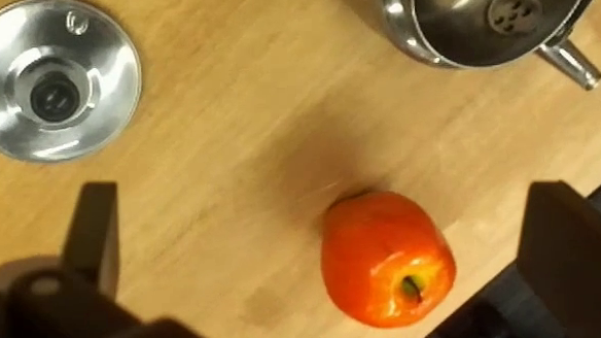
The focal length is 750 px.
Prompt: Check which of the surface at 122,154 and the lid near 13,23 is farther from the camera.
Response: surface at 122,154

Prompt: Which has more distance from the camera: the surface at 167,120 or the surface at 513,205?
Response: surface at 513,205

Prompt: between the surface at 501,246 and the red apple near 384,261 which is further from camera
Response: surface at 501,246

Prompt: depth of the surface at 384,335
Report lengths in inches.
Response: 22.9

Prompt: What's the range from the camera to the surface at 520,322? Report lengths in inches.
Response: 72.4

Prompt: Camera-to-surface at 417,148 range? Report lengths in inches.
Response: 19.8

